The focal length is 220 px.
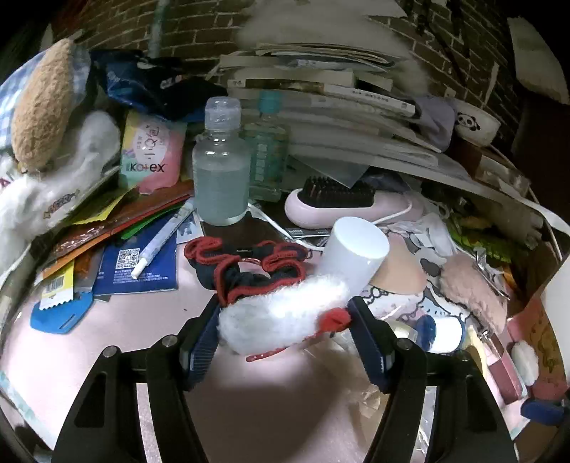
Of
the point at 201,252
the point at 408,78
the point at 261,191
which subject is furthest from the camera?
the point at 408,78

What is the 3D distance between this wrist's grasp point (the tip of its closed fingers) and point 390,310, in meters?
0.090

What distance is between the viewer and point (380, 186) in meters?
0.244

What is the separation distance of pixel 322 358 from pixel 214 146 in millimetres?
164

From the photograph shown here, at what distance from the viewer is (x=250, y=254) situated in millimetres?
171

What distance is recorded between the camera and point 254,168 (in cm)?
21.2

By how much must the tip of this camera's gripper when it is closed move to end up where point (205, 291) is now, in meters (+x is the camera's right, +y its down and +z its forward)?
(-0.053, -0.001, 0.008)

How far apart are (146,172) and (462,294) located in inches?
12.95

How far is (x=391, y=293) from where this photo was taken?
0.550 ft

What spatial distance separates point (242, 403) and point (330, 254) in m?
0.102

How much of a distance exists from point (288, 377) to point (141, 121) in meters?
0.245

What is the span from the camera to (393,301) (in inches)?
6.34

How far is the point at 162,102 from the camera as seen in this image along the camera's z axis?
137 mm

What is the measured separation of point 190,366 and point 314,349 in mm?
82

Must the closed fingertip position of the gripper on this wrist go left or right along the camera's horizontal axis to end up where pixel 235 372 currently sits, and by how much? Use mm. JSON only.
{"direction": "left", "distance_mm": 27}

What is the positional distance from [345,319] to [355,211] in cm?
13.3

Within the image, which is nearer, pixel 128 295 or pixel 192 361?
pixel 192 361

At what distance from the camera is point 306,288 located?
0.330 feet

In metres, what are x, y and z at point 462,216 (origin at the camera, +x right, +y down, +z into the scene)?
(0.329, -0.048, 0.303)

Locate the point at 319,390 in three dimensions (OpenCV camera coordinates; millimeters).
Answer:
(20, 84, 103)

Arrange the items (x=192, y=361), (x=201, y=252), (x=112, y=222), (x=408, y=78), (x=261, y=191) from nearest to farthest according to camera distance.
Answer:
1. (x=192, y=361)
2. (x=201, y=252)
3. (x=112, y=222)
4. (x=261, y=191)
5. (x=408, y=78)

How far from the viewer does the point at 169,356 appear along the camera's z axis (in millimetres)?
62

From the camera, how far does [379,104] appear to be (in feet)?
0.727

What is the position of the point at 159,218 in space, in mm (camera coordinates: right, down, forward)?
(-112, -22, 173)

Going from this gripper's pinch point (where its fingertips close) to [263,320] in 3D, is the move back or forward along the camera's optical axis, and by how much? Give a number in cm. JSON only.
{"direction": "back", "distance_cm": 4.1}

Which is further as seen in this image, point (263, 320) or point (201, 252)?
point (201, 252)

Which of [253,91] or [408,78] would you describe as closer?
[253,91]
